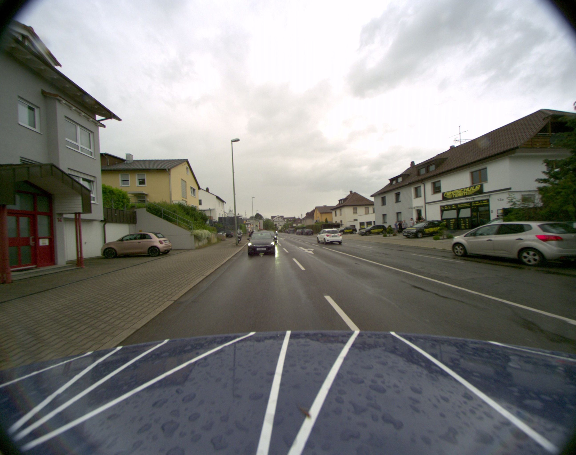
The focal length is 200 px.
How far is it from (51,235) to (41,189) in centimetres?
184

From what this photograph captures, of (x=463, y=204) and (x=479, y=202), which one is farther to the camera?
(x=463, y=204)

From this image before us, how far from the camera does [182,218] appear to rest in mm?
18421

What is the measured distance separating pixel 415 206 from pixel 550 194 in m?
17.2

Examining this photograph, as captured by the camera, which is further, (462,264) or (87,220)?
(87,220)

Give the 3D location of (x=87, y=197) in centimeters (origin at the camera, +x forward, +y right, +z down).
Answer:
(870, -868, -137)

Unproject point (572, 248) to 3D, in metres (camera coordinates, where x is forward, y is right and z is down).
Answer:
(6.58, 9.20, 0.60)

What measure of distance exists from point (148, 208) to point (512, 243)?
22358 millimetres

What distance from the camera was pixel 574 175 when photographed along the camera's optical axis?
8.99 metres

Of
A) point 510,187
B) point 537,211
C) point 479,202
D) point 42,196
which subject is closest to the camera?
point 42,196

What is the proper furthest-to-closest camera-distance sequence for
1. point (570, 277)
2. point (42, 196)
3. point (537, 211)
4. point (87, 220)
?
point (87, 220)
point (537, 211)
point (42, 196)
point (570, 277)

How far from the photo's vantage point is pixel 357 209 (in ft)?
159

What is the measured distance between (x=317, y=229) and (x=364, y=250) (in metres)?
37.4

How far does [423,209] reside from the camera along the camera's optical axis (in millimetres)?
24393

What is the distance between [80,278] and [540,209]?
20.3 m

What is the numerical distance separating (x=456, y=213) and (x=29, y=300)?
33.8 metres

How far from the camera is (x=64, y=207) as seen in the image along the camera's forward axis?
8.34m

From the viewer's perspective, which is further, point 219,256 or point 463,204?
point 463,204

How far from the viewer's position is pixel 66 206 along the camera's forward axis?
836 centimetres

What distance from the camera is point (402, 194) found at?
91.5 ft

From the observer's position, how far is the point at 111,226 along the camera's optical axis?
1448cm

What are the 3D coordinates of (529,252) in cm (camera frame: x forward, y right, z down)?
(709, 843, 78)

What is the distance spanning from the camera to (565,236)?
21.9ft
